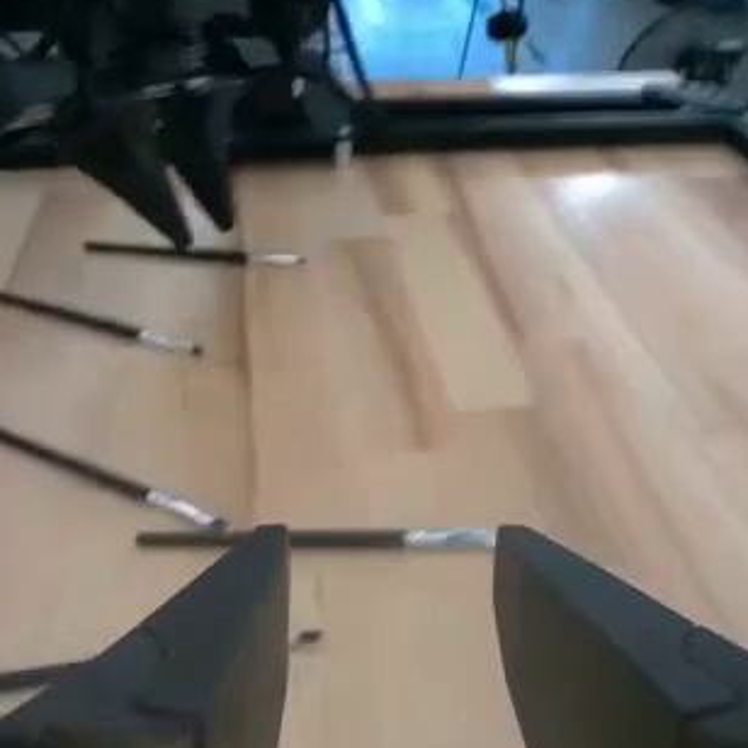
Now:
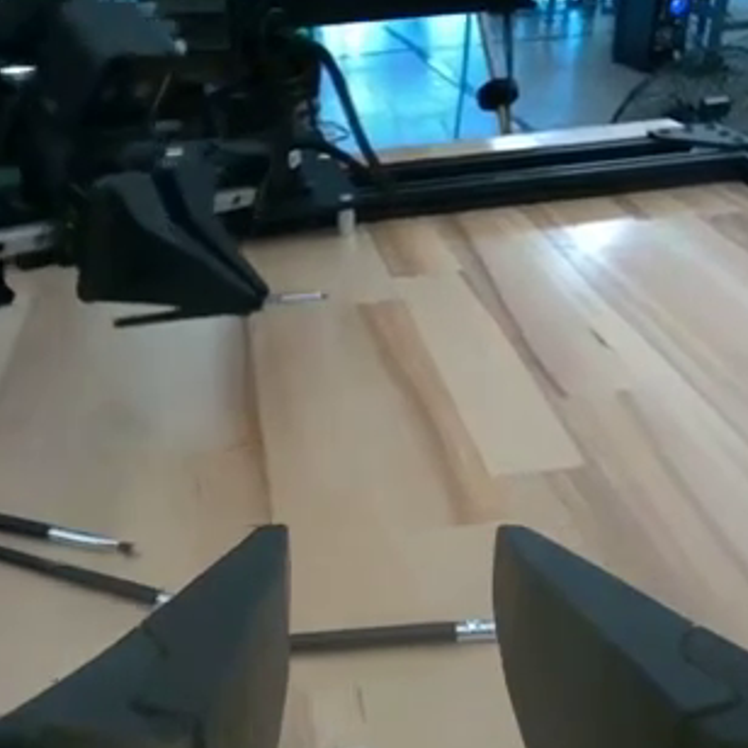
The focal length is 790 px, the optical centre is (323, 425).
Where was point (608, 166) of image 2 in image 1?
[597, 118]
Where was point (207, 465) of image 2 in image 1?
[197, 380]
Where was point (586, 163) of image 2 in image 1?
[578, 114]
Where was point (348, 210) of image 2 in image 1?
[345, 142]
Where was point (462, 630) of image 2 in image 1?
[411, 538]
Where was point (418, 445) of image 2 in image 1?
[390, 376]
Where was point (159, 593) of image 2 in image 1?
[151, 491]
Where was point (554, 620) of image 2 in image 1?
on the gripper
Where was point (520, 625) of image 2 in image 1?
on the gripper
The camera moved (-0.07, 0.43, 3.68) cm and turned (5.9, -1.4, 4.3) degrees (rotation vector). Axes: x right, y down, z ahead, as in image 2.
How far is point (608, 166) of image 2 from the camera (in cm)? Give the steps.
In image 1: (597, 118)
Lens distortion: small
Without the rotation = (597, 118) rotated by (-5.9, 1.4, -4.3) degrees = (589, 187)
Shift in y = 187 - 166 = 21 px
Pixels from centre = 187 - 425 = -238 px
Depth = (focal length * move down - pixels from centre * move ahead) / shift = (790 * 0.43 - (-238) * 3.68) / 21 = (339.7 - (-875.84)) / 21 = 1215.54 / 21 = 57.9 cm
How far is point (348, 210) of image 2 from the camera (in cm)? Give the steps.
In image 1: (345, 142)
Lens distortion: small
Without the rotation = (345, 142) rotated by (-5.9, 1.4, -4.3) degrees = (346, 229)
Shift in y = 229 - 210 = 19 px
Pixels from centre = 229 - 425 = -196 px
Depth = (focal length * move down - pixels from centre * move ahead) / shift = (790 * 0.43 - (-196) * 3.68) / 19 = (339.7 - (-721.28)) / 19 = 1060.98 / 19 = 55.8 cm
